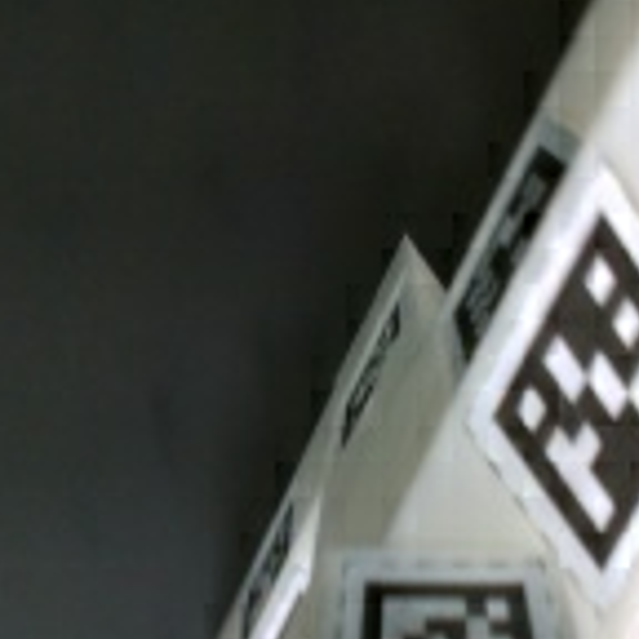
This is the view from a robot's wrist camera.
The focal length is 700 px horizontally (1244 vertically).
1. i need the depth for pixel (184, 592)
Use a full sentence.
Relative to the camera, pixel (184, 592) sits at a depth of 0.206m.
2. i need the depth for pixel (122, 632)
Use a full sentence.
Relative to the camera, pixel (122, 632) sits at a depth of 0.209m.
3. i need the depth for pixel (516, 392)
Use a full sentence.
Relative to the camera, pixel (516, 392) sits at a depth of 0.093m.
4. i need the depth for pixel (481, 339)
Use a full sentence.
Relative to the camera, pixel (481, 339) sits at a depth of 0.095m.
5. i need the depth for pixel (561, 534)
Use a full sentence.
Relative to the camera, pixel (561, 534) sits at a depth of 0.094m.
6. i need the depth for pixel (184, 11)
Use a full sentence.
Relative to the camera, pixel (184, 11) sits at a depth of 0.185m.
